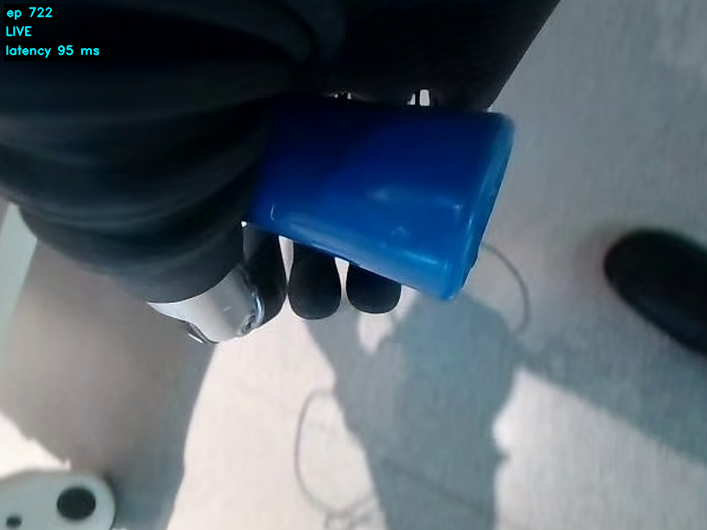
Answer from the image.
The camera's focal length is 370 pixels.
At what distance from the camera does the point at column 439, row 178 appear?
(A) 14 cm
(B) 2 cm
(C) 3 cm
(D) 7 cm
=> (D) 7 cm
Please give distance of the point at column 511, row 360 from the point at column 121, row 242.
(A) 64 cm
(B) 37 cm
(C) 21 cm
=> (B) 37 cm
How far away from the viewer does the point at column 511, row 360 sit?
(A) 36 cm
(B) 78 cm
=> (A) 36 cm
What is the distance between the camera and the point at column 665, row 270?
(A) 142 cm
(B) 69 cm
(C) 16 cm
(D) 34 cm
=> (D) 34 cm
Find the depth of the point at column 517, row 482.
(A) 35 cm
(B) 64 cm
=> (A) 35 cm
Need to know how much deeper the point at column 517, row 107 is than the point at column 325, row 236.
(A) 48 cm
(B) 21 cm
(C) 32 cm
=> (C) 32 cm
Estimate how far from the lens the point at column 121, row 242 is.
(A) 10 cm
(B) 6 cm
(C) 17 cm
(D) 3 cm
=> (B) 6 cm
